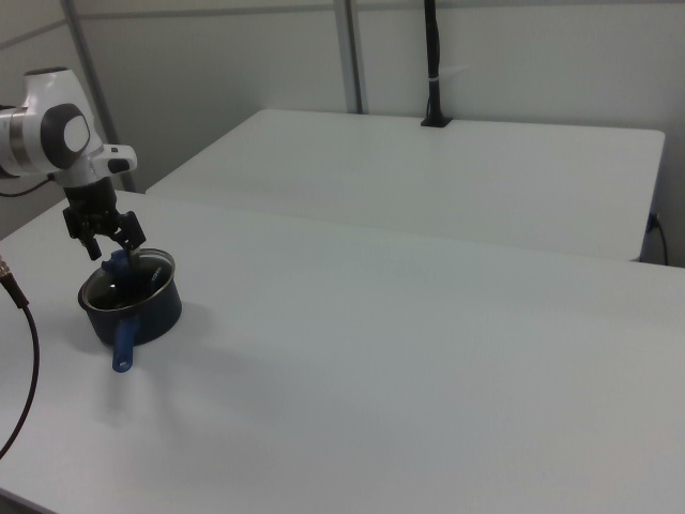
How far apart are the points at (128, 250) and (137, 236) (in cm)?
3.0
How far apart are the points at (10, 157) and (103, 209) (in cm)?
19.1
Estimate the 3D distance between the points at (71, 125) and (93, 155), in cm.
10.1
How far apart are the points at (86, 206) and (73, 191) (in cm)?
3.1
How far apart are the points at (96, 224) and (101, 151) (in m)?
0.13
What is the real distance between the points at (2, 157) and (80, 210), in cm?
17.6
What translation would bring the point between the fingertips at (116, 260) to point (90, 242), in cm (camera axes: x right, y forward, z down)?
-4.5, -0.3, -3.3
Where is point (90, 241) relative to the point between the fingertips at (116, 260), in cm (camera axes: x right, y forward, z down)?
-4.5, -0.2, -3.5
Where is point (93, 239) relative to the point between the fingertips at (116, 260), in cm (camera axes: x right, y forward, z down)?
-4.2, 0.4, -3.9
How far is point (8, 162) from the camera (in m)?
0.92
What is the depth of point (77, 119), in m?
0.96
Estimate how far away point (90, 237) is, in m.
1.17
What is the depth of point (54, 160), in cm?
92.3
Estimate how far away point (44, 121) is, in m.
0.91
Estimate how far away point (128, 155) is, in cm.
106.4
